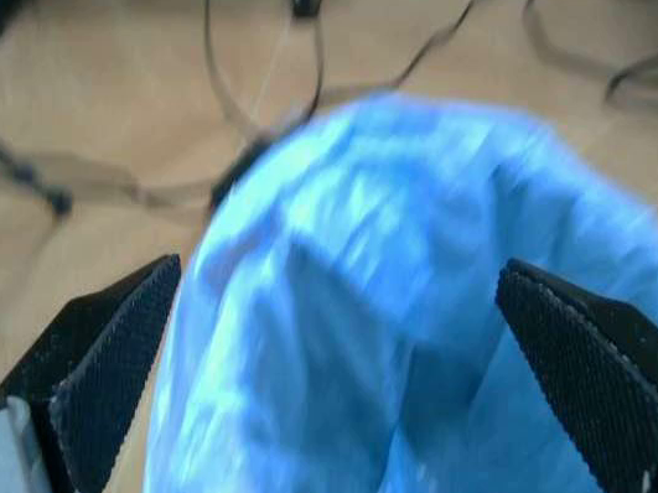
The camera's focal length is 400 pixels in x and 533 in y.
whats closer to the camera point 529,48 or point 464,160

Looks like point 464,160.

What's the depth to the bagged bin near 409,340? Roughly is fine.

32 centimeters from the camera.

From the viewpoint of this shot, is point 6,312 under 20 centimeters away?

No.

